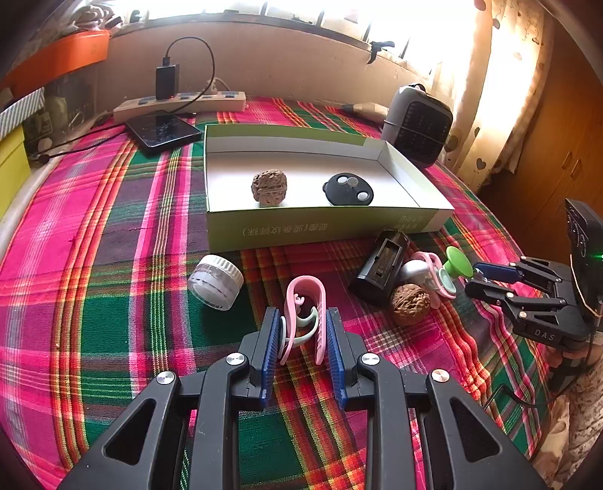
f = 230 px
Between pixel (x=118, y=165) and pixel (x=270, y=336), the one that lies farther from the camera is pixel (x=118, y=165).
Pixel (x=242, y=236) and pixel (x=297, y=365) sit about 8 centimeters from each other.
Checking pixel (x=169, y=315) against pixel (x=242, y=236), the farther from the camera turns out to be pixel (x=242, y=236).
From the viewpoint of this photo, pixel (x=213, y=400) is 6 centimeters away.
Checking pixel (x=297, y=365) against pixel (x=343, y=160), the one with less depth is pixel (x=297, y=365).
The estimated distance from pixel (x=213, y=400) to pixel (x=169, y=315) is 7 centimeters.
